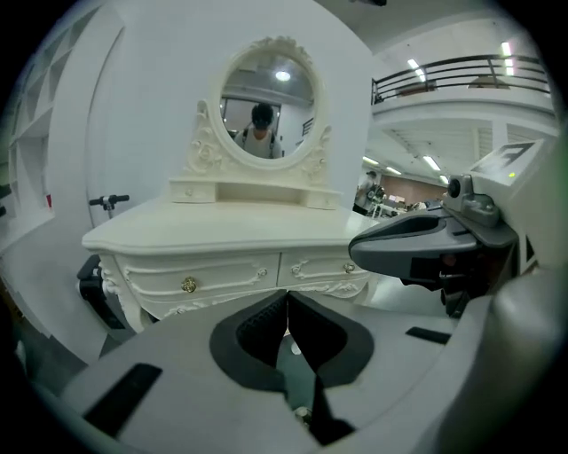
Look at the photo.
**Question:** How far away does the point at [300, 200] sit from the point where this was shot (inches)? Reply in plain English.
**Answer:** The point at [300, 200] sits 23.7 in from the camera.

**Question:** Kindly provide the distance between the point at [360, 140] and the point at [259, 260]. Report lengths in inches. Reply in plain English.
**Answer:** The vector from the point at [360, 140] to the point at [259, 260] has a length of 35.0 in.

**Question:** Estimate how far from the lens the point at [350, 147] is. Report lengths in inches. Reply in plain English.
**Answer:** Seen from the camera, the point at [350, 147] lies at a depth of 26.2 in.

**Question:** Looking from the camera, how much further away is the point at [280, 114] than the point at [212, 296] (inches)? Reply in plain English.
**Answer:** The point at [280, 114] is farther from the camera than the point at [212, 296] by 9.3 in.

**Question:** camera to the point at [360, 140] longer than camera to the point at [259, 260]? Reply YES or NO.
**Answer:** YES

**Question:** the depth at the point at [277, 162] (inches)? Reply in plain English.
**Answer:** In camera coordinates, the point at [277, 162] has a depth of 22.0 in.

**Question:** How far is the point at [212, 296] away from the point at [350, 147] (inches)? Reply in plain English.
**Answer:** The estimated distance from the point at [350, 147] to the point at [212, 296] is 36.1 in.

